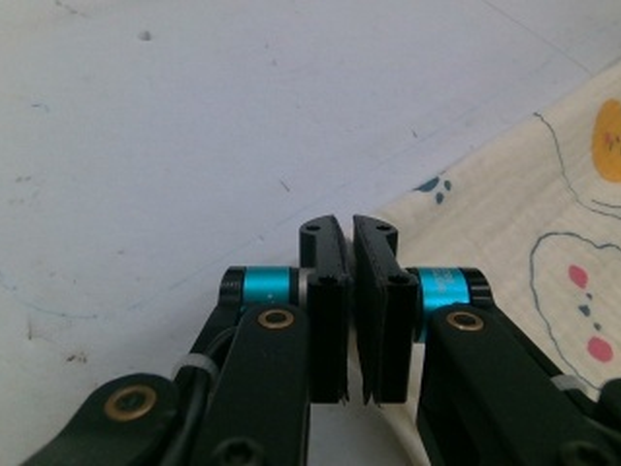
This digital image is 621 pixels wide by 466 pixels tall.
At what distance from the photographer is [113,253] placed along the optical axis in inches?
5.08

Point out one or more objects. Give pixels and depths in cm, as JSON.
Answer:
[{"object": "cloth", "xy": [573, 233], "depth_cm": 16.6}]

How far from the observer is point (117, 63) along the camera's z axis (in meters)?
0.176

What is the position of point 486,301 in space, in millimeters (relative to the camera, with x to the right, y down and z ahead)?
(34, 13, 81)

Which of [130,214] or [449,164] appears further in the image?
[449,164]

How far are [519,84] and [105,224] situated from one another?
0.206 m

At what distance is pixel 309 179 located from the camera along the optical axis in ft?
0.520

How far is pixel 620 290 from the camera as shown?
0.494 feet

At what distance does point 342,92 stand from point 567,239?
0.111 m

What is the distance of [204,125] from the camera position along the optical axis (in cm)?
16.5

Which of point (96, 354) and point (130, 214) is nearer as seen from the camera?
point (96, 354)

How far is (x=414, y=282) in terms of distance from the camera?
79 millimetres

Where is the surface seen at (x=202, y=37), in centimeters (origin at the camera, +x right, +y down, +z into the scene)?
(-5.0, -9.1, 19.4)

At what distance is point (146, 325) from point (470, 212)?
0.396 ft

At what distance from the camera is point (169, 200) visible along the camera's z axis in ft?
0.468

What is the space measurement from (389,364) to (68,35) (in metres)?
0.191

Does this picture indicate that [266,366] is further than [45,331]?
No

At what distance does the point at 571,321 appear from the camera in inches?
5.20
